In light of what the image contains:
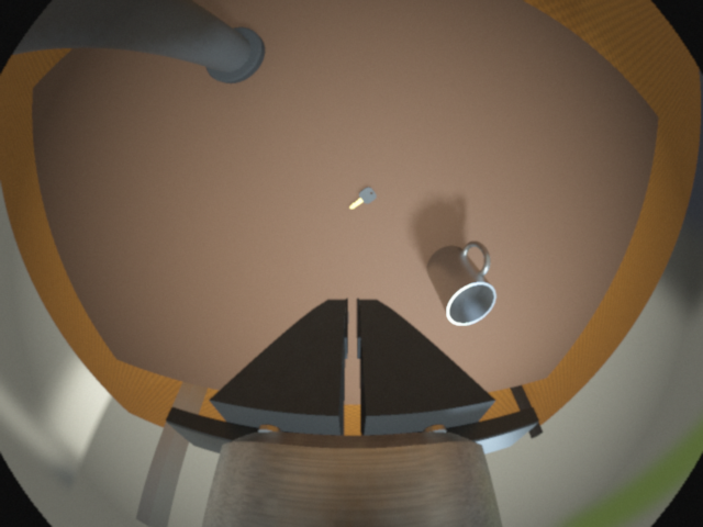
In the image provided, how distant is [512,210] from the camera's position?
0.38 metres

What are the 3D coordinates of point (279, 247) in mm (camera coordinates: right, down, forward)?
(-122, -27, 409)

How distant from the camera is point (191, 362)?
594 mm

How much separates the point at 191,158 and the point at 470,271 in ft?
1.56

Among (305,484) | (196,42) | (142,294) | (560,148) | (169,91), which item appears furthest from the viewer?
(142,294)

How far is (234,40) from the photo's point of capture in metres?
0.18

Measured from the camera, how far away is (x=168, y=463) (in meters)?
1.08

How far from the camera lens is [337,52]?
0.25 meters

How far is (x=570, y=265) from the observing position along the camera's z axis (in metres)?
0.44

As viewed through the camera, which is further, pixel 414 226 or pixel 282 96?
pixel 414 226

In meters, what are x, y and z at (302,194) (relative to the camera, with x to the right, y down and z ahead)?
(-0.075, -0.105, 0.364)

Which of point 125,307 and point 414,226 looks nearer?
point 414,226

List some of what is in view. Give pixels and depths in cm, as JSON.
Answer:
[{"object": "key", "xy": [365, 197], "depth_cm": 36.5}, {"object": "mug", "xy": [459, 276], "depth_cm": 34.0}]

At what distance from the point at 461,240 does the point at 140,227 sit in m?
0.63

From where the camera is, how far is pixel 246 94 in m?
0.28

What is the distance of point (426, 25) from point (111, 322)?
108.4 centimetres

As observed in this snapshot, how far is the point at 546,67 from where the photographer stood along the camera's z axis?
0.23 m

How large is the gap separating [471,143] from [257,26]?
0.37 metres
